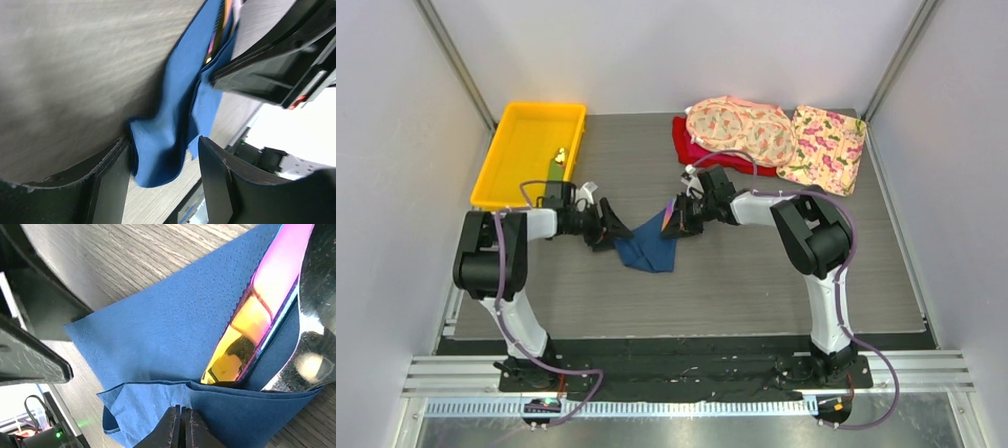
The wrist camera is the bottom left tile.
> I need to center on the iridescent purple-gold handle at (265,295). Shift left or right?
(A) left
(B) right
B
